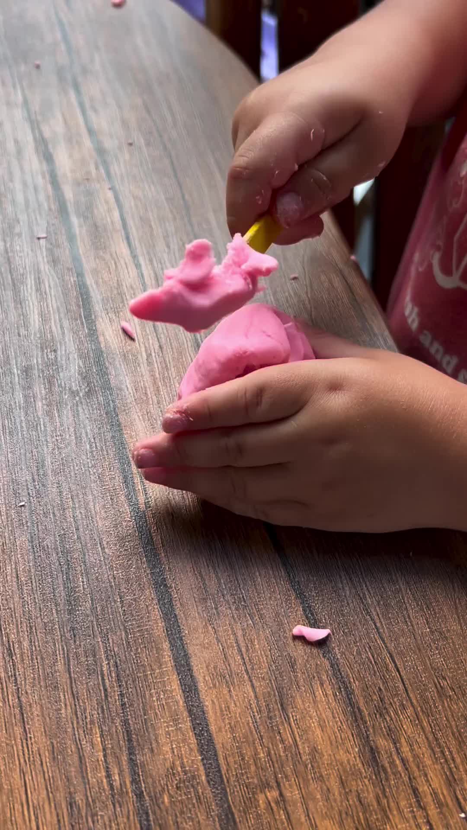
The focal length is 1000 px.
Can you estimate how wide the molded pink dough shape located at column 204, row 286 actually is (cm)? 2.6 cm
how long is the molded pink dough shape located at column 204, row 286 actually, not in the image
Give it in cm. 5.0 cm
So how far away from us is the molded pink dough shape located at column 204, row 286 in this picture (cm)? 33.3 cm
